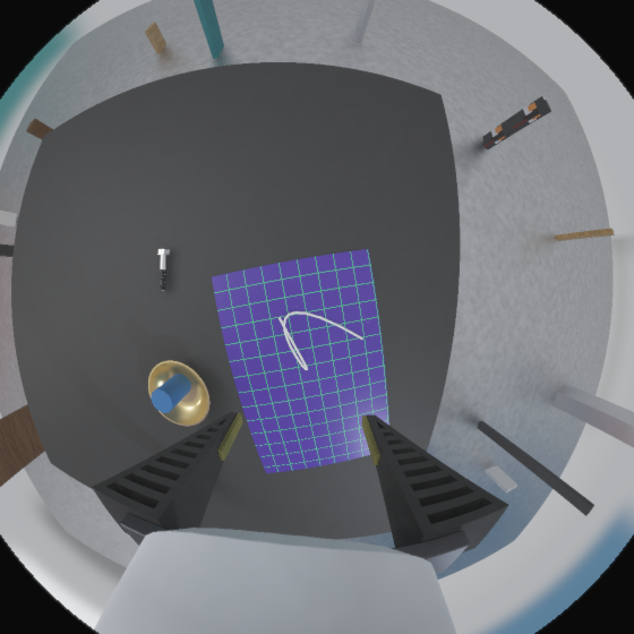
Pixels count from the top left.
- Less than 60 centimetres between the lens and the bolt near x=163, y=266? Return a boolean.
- True
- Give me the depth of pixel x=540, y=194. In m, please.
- Approx. 1.217 metres
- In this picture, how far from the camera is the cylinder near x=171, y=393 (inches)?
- Approx. 11.2 inches
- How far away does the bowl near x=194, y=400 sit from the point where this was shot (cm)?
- Approx. 35.2 centimetres
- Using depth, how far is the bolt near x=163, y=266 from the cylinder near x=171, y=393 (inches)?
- Approx. 7.6 inches
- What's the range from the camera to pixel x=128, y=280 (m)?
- Approx. 0.322 metres
